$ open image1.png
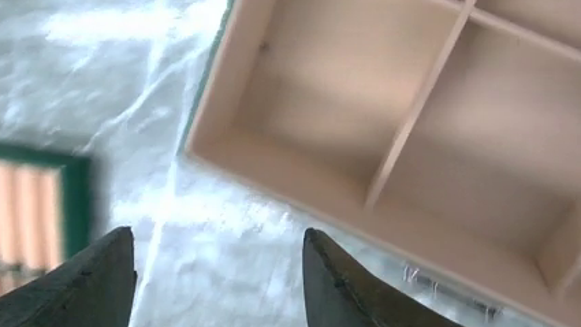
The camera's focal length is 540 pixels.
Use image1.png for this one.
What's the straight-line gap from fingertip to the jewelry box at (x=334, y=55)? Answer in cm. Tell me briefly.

Approximately 12.1 cm.

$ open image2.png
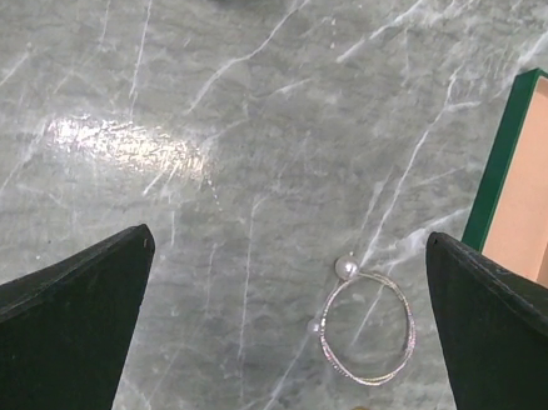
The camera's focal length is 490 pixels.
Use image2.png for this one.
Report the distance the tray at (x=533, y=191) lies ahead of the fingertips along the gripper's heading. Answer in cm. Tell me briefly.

Around 13.9 cm to go.

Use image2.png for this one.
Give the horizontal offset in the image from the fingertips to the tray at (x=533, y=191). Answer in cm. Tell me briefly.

16.8 cm to the right, roughly.

